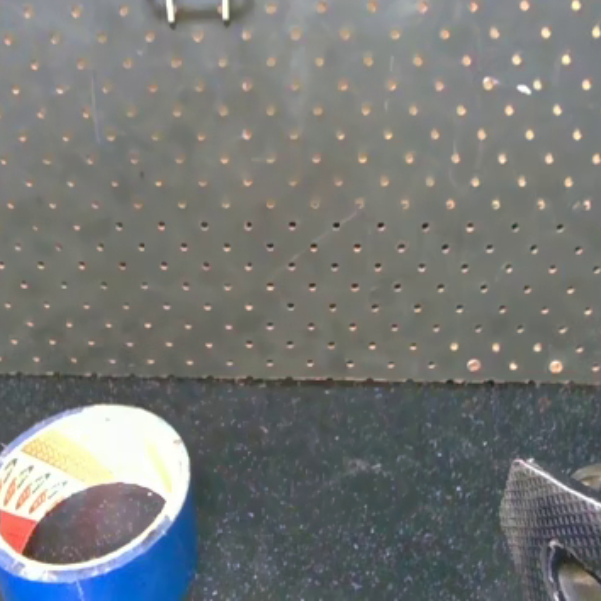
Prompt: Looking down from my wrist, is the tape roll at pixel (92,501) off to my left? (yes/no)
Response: Yes

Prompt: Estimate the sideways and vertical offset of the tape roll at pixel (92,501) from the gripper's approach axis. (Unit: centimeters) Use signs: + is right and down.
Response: -8, 15

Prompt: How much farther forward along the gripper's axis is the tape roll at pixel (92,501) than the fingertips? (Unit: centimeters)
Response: 13

